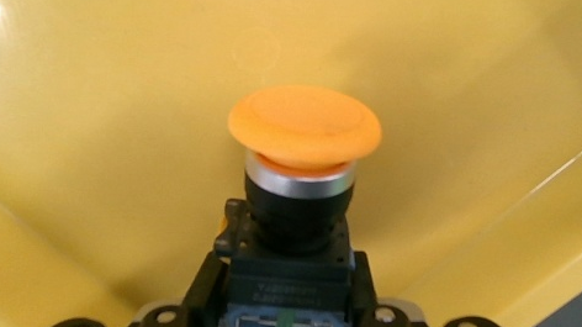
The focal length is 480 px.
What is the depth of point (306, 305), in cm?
12.5
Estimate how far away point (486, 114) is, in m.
0.177
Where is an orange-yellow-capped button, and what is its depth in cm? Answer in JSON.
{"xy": [306, 127], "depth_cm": 11.9}
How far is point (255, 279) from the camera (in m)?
0.124
